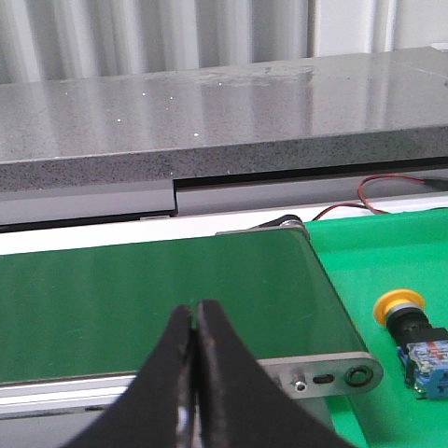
Prompt: In the gripper's camera frame: up or down to point at the button near (x=418, y=344)?
Response: down

Prompt: How much approach distance remains between the fingertips and the button near (x=418, y=344) (cm)? Digits only.
Response: 12.9

Prompt: How far left or right of the fingertips is the button near (x=418, y=344) (cm)? Digits only. Use signs: + is left.
Response: -13.3

